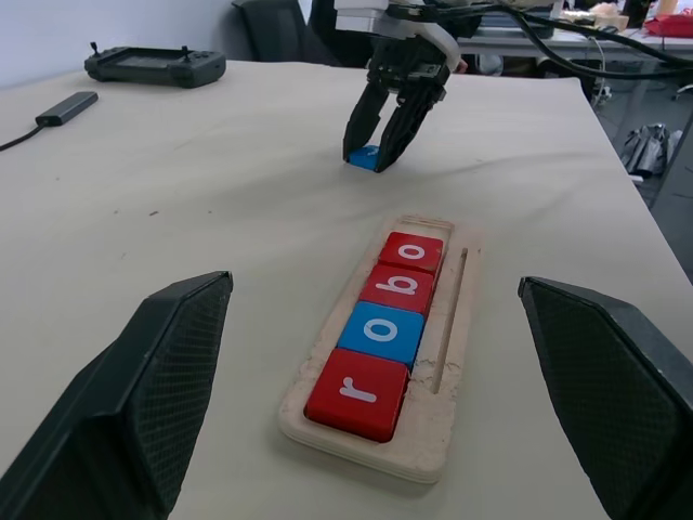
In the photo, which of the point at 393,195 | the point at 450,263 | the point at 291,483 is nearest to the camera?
the point at 291,483

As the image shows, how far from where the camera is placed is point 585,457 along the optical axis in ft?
0.258

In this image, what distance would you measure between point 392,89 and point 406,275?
0.187 meters

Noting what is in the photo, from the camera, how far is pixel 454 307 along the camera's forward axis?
0.644ft

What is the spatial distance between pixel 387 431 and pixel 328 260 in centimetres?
11.6

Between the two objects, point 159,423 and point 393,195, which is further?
point 393,195

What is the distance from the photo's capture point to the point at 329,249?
0.245 meters

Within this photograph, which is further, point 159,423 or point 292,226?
point 292,226

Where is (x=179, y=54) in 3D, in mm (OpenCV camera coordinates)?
(-249, -307, 624)

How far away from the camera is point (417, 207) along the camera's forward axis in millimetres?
287

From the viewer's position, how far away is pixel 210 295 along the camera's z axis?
0.088m

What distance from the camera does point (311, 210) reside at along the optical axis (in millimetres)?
285

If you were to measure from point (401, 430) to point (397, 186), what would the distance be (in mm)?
205

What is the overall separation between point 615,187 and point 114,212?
358 millimetres

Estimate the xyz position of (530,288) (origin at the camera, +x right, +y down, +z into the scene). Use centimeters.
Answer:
(4.7, 0.7, 11.1)

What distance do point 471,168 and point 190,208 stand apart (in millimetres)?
214

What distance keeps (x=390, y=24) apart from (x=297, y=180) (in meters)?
0.126

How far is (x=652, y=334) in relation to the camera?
0.069 metres

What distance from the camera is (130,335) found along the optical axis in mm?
67

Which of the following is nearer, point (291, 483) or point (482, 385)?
point (291, 483)

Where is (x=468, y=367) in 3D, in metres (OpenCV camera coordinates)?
(0.048, 0.042, 0.172)

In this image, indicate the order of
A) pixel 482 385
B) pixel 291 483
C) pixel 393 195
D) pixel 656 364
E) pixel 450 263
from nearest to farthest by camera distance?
1. pixel 656 364
2. pixel 291 483
3. pixel 482 385
4. pixel 450 263
5. pixel 393 195

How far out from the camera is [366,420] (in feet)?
0.458
